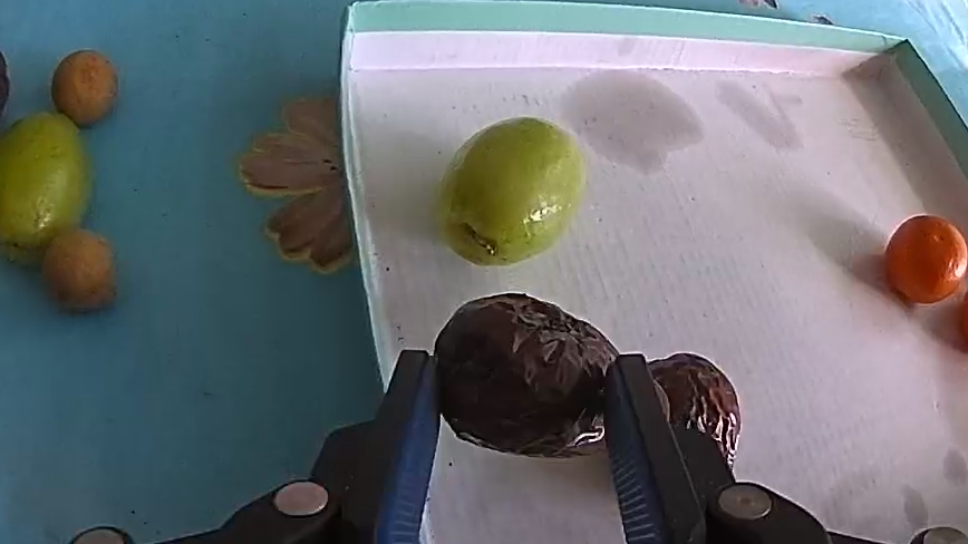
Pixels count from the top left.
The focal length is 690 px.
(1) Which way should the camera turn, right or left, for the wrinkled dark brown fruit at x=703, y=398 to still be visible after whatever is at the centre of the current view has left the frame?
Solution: Right.
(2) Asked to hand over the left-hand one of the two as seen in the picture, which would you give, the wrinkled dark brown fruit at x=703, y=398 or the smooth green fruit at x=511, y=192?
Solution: The smooth green fruit.
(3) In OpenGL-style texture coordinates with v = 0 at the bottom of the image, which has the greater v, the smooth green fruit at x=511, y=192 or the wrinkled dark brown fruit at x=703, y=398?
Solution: The smooth green fruit.
